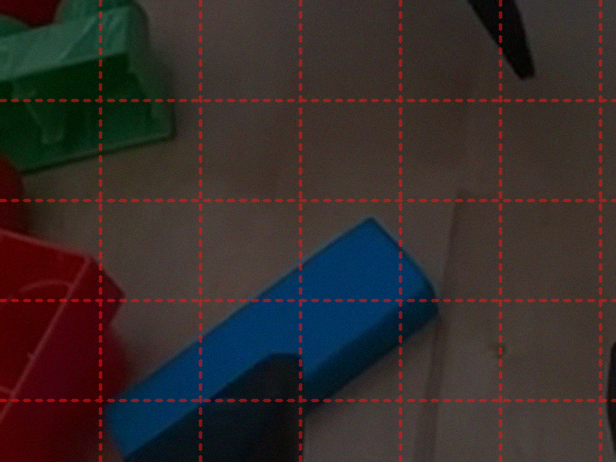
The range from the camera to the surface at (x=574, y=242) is 197 mm.
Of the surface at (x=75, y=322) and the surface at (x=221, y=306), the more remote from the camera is the surface at (x=221, y=306).
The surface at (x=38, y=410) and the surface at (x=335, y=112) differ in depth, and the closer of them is the surface at (x=38, y=410).
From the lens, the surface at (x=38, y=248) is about 184 mm away.
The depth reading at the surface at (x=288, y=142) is 231 mm.
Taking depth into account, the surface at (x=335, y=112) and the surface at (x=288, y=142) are 15 mm apart.
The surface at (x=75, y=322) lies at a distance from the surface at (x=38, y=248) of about 19 mm.
